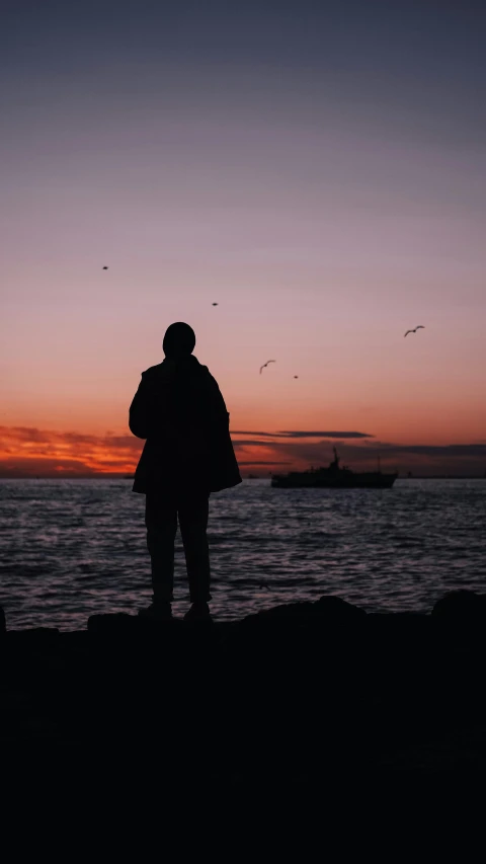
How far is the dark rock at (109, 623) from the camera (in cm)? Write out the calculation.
Endpoints: (87, 624), (137, 622)
Physical span: about 37.6 cm
Span in the image = sqrt((137 - 87)^2 + (624 - 622)^2) = 50 px
Focal length: about 770 px
Depth = focal length * physical span / span in the image = 770 * 37.6 / 50 = 579.0 cm
